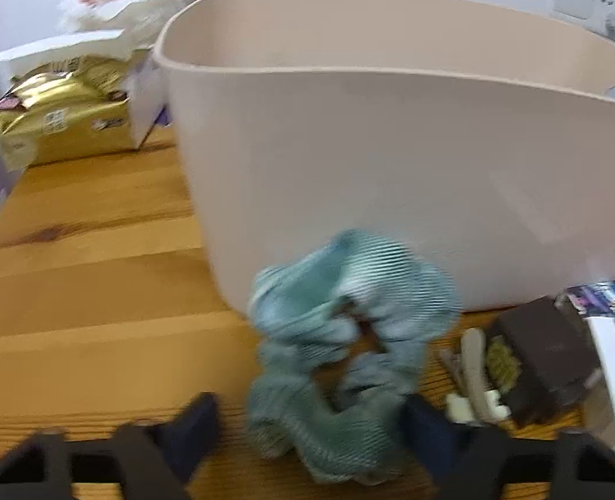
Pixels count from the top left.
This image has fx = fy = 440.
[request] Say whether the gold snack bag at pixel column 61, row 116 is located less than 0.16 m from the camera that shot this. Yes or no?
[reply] No
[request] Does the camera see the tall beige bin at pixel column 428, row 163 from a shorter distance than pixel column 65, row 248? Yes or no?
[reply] Yes
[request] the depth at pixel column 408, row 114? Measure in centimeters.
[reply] 11.6
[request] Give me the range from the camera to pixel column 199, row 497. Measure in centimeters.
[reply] 13.7
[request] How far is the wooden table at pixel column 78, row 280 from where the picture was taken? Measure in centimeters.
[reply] 22.3
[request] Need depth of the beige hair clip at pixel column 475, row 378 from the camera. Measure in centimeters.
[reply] 16.3
